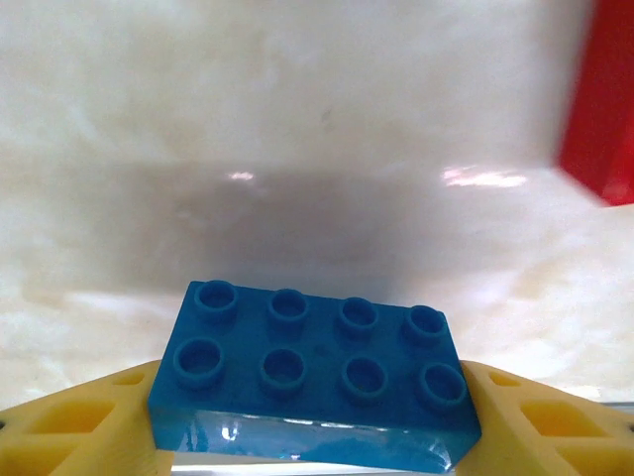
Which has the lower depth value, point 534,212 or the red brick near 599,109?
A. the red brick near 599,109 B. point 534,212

A

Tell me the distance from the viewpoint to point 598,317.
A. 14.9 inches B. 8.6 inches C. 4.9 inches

C

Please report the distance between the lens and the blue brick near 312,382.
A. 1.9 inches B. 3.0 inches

B

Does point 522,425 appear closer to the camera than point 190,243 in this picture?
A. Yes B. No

A

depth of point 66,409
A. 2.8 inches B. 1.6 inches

A

